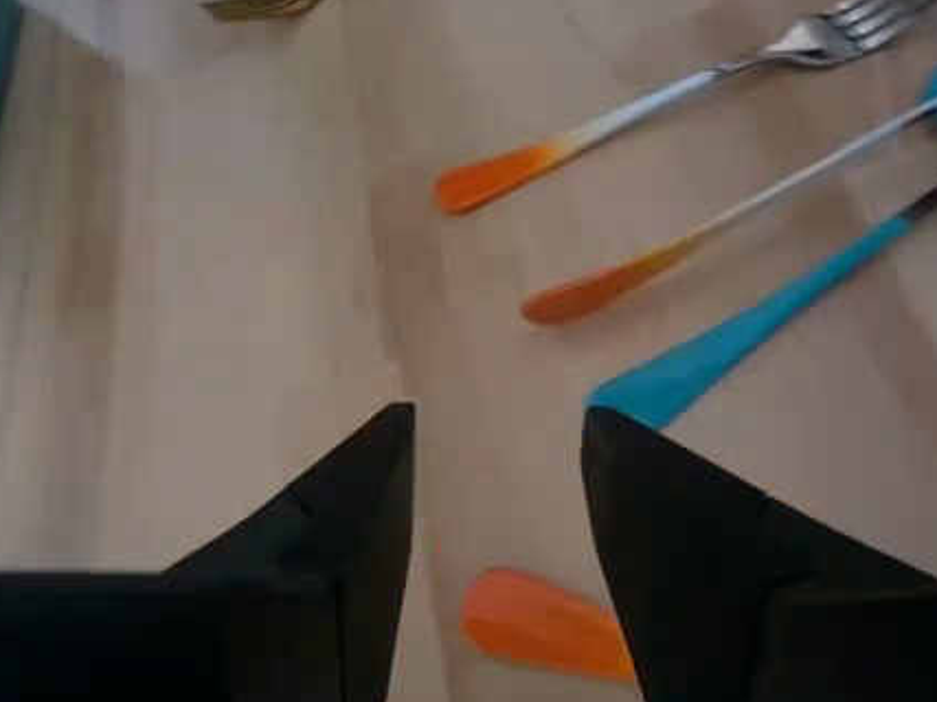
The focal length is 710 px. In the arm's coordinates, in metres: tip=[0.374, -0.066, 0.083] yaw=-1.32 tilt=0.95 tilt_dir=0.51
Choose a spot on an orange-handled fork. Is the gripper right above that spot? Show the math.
Orange-handled fork: pixel (543, 628)
Spot straight below the gripper: (602, 569)
Error right in the image ≈ -0.016 m
Error up in the image ≈ -0.013 m
Image right, in the arm's axes = (cos(yaw), sin(yaw)) = (cos(-1.32), sin(-1.32)) = (0.248, -0.969)
Image up, in the arm's axes = (-sin(yaw), cos(yaw)) = (0.969, 0.248)
Move = error right × image right + error up × image up = -0.016 × (0.248, -0.969) + (-0.013) × (0.969, 0.248) = (-0.017, 0.012) m
Goal = tip + move = (0.374, -0.066) + (-0.017, 0.012) = (0.357, -0.054) m
Distance to move = √((-0.017)² + 0.012²) = 0.021 m
Lined up (within 0.02 m)? 0.021 ≥ 0.02, so no
